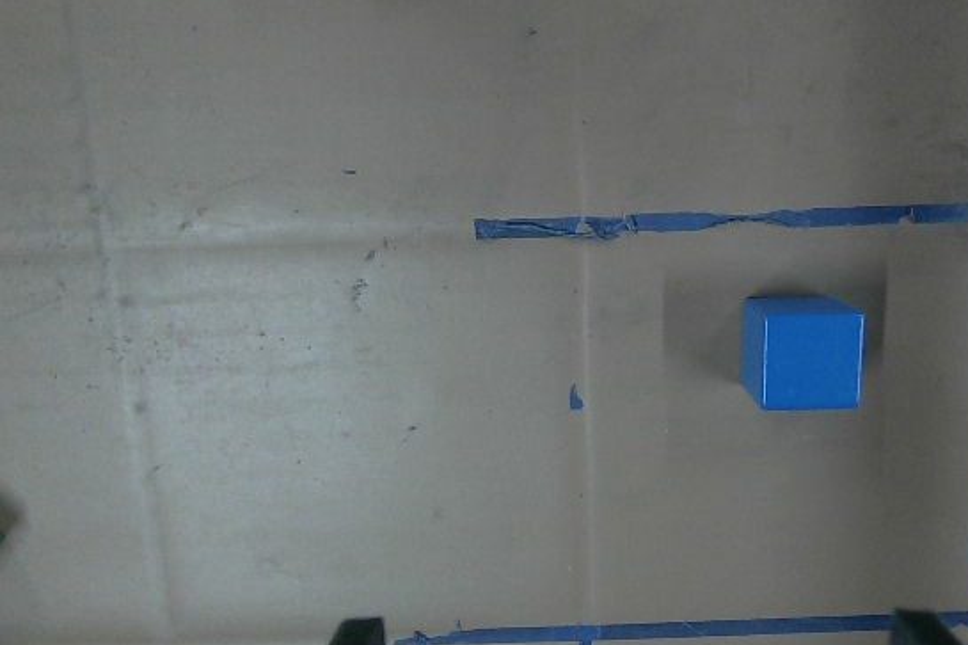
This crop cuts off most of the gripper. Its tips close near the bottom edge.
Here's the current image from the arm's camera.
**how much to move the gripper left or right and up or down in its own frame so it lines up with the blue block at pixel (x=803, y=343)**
right by 100 millimetres, up by 27 millimetres

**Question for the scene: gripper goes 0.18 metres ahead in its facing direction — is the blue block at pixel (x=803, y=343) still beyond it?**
yes

